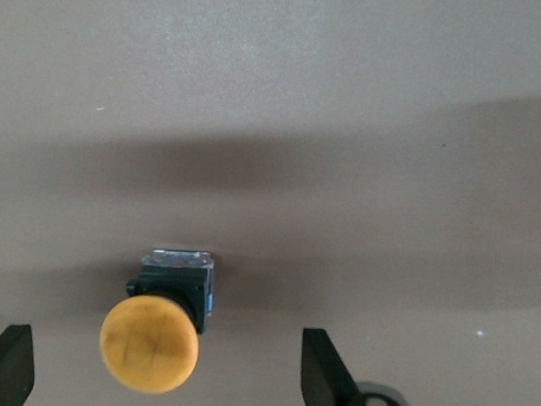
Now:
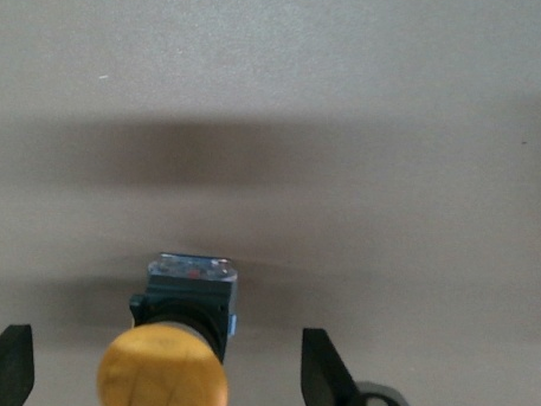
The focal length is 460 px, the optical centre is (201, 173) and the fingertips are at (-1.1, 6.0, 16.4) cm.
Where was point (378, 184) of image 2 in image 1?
[328, 184]
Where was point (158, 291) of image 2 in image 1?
[148, 277]
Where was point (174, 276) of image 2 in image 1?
[162, 266]
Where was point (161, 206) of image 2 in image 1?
[153, 211]
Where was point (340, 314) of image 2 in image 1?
[302, 294]
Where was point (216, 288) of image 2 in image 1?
[195, 273]
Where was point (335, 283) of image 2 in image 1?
[297, 268]
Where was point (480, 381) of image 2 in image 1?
[425, 347]
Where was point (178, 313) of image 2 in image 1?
[163, 291]
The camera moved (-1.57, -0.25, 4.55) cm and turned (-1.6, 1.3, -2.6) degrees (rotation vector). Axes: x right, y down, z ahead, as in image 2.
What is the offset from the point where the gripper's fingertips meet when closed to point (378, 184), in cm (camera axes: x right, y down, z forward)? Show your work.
Match in image 1: (328, 184)
Lens distortion: small
With the camera's turn undone = (328, 184) rotated by (1.6, -1.3, 2.6) degrees = (316, 177)
Parallax in x = 316 - 378 = -62 px
Pixels from centre = 316 - 201 = 115 px
Depth = (focal length * move right - pixels from centre * move ahead) / parallax = (460 * (-1.57) - 115 * 4.55) / (-62) = (-722.2 - 523.25) / (-62) = -1245.45 / (-62) = 20.1 cm
Right of the camera = (x - centre x) * depth / focal length = (378 - 201) * 20.1 / 460 = 7.7 cm
Down from the camera = (y - centre y) * depth / focal length = (184 - 173) * 20.1 / 460 = 0.5 cm
Offset = (right, down, depth) - fingertips = (7.7, 0.5, 20.1) - (-1.1, 6.0, 16.4) = (8.8, -5.5, 3.7) cm
Is that point where the fingertips would close? no
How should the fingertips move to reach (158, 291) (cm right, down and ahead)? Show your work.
Match in image 1: (148, 277)
Lens distortion: small
With the camera's turn undone = (148, 277) rotated by (1.6, -1.3, 2.6) degrees = (133, 261)
Parallax in y = 261 - 291 = -30 px
Pixels from centre = 261 - 173 = 88 px
Depth = (focal length * move down - pixels from centre * move ahead) / parallax = (460 * (-0.25) - 88 * 4.55) / (-30) = (-115 - 400.4) / (-30) = -515.4 / (-30) = 17.2 cm
Right of the camera = (x - centre x) * depth / focal length = (158 - 201) * 17.2 / 460 = -1.6 cm
Down from the camera = (y - centre y) * depth / focal length = (291 - 173) * 17.2 / 460 = 4.4 cm
Offset = (right, down, depth) - fingertips = (-1.6, 4.4, 17.2) - (-1.1, 6.0, 16.4) = (-0.5, -1.6, 0.8) cm
Is that point where the fingertips would close? maybe
